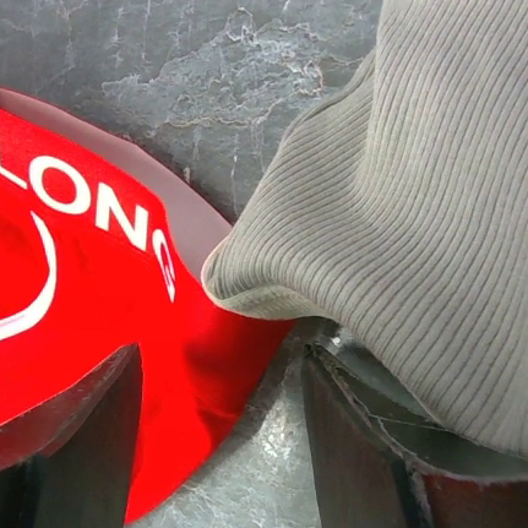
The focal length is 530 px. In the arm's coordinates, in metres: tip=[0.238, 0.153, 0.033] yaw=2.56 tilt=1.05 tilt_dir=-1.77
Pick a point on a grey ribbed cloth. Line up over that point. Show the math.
Grey ribbed cloth: pixel (497, 208)
Going straight down, the gripper lands at: (221, 355)
Gap right in the image ≈ 0.073 m
Gap up in the image ≈ 0.027 m
Image right, in the arm's axes = (cos(yaw), sin(yaw)) = (cos(2.56), sin(2.56)) = (-0.836, 0.549)
Image up, in the arm's axes = (-sin(yaw), cos(yaw)) = (-0.549, -0.836)
Move = gap right × image right + gap up × image up = 0.073 × (-0.836, 0.549) + 0.027 × (-0.549, -0.836) = (-0.076, 0.018) m
Goal = tip + move = (0.238, 0.153) + (-0.076, 0.018) = (0.162, 0.171) m
Length of the move = √((-0.076)² + 0.018²) = 0.078 m
Lined up to begin with (within 0.02 m)? 0.078 ≥ 0.02, so no
